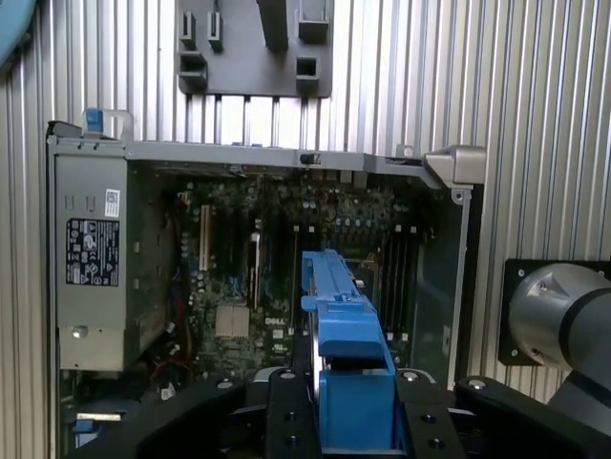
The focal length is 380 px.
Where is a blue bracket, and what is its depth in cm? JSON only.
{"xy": [357, 396], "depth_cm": 10.7}
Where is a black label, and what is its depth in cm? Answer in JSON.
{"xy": [92, 239], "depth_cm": 35.9}
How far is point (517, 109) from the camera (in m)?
0.53
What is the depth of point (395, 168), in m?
0.37
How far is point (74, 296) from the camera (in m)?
0.36
